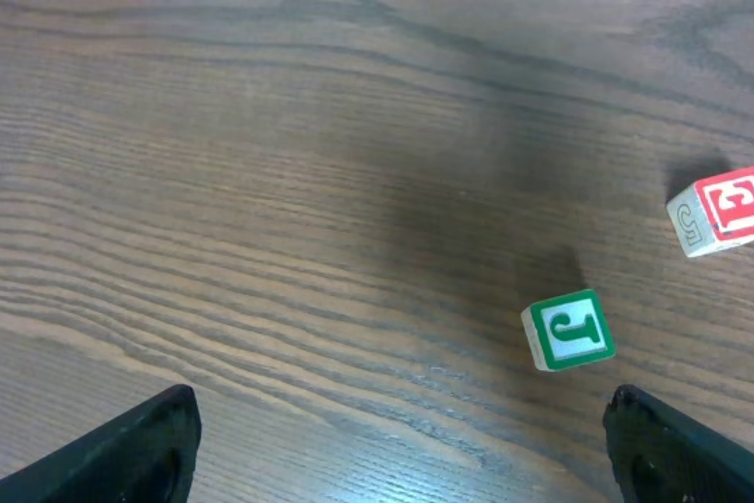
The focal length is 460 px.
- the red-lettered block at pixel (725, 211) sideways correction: 14.6cm to the right.
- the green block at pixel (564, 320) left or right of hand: Right.
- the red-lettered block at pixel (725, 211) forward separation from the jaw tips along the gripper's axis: 11.6cm.
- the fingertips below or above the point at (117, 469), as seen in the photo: Above.
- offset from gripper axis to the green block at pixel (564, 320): 7.3cm to the right, then 4.1cm down.
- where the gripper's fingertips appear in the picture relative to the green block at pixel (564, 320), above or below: Below.
